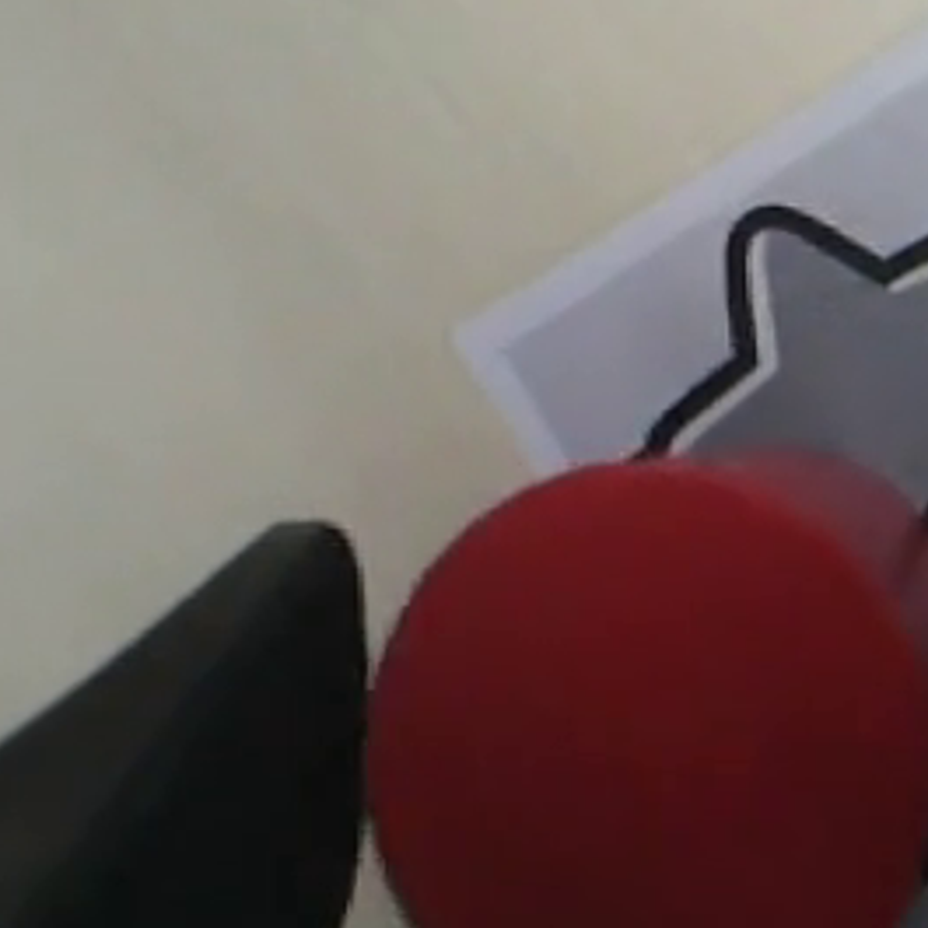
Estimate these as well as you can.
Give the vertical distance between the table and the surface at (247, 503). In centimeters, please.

0.0

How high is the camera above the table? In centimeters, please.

15.5

